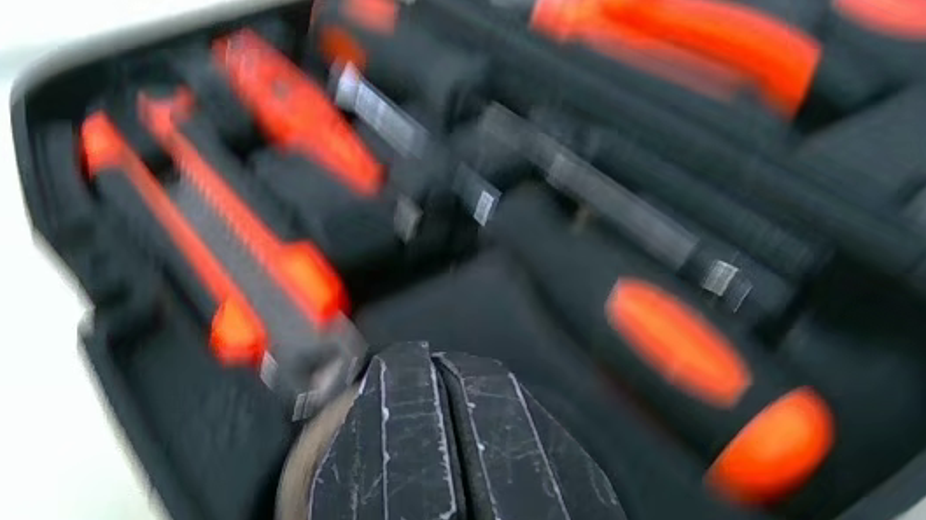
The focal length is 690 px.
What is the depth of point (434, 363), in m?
0.096
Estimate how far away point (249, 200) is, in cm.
16.7
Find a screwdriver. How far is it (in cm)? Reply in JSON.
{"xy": [762, 428], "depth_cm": 11.2}
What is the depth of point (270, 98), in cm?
20.5
